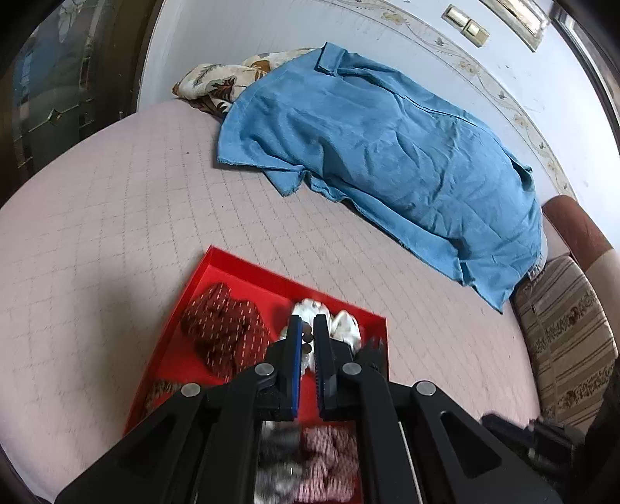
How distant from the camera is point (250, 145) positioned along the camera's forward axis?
0.441 meters

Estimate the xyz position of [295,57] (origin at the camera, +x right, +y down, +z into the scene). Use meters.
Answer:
(-0.036, -0.579, 0.496)

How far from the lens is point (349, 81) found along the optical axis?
1.741 ft

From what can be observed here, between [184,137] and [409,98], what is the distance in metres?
0.626

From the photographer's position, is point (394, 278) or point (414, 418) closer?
point (414, 418)

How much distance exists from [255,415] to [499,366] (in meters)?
0.624

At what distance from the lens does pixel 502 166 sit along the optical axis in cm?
47.6

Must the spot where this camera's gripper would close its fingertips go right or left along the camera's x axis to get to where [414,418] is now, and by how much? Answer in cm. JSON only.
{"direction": "right", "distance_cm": 3.7}

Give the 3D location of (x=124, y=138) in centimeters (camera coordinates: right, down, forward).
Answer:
(-38.2, -25.2, 33.4)

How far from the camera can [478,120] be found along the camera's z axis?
0.550 m

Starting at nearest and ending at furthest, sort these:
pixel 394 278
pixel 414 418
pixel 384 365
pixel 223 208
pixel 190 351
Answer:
pixel 414 418, pixel 190 351, pixel 384 365, pixel 223 208, pixel 394 278

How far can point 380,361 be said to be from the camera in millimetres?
237

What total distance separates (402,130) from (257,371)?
0.598 meters

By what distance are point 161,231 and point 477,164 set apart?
0.674m

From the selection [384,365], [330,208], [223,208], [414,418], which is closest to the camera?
[414,418]

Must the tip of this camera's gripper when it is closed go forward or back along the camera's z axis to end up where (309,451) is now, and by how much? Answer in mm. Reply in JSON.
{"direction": "forward", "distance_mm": 24}

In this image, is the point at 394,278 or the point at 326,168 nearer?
the point at 394,278

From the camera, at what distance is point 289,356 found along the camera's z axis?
9.3 cm

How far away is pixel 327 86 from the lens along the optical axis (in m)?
0.500

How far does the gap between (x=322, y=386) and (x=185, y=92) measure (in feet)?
2.408

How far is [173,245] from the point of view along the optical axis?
0.856 ft

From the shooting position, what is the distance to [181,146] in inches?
15.23

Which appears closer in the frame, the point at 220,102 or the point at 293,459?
the point at 293,459

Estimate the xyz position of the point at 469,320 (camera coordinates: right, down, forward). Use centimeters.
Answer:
(37.4, 13.9, 45.2)

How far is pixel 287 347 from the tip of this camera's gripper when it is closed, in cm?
3.4

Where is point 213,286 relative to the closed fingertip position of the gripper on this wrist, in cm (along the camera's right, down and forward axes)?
(-9.5, -0.8, 9.5)

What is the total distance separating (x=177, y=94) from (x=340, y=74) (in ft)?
1.594
